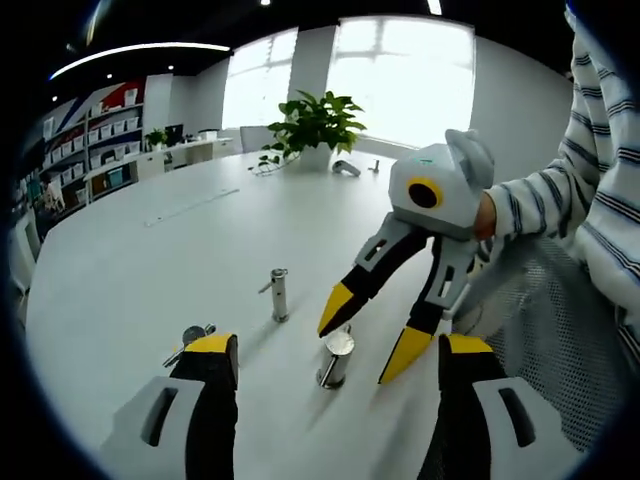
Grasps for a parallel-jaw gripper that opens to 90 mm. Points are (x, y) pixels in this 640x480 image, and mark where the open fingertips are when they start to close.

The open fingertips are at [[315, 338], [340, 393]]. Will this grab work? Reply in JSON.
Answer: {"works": true}

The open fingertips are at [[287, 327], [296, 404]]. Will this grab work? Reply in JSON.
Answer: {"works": false, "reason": "misses"}

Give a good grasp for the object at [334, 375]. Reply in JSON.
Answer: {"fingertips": [[308, 354], [360, 369]]}

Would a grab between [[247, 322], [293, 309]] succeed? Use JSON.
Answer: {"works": false, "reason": "slips"}

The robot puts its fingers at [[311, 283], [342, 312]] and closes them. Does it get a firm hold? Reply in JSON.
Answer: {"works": false, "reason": "misses"}

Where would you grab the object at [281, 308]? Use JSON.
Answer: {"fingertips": [[264, 282], [294, 311]]}

